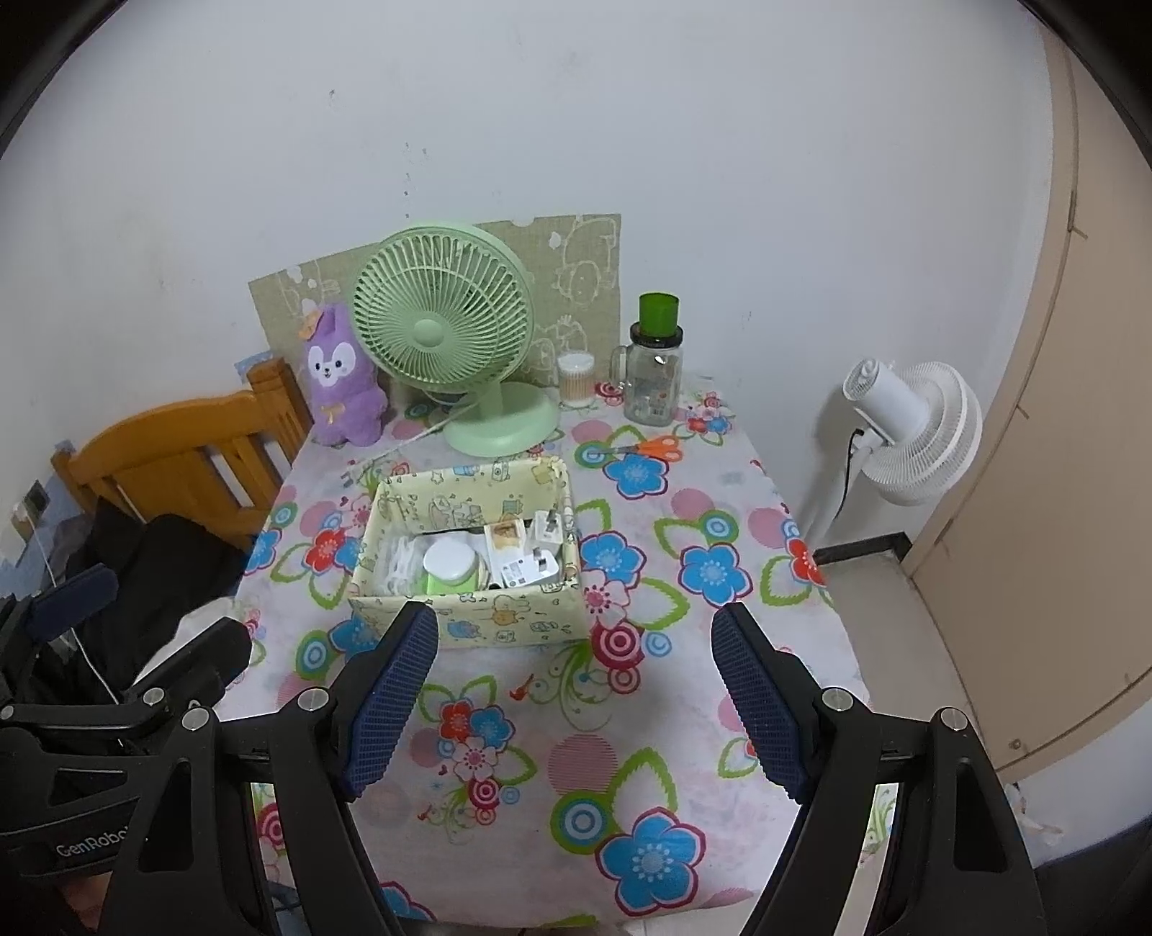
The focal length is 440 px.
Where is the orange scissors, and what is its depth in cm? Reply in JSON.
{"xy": [666, 446], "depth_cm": 59.4}
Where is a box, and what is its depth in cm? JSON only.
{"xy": [466, 495], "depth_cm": 44.9}
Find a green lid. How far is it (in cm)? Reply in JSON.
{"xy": [657, 307], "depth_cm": 51.1}
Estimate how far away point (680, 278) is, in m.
0.62
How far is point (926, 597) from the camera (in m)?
1.10
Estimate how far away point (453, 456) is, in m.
0.60
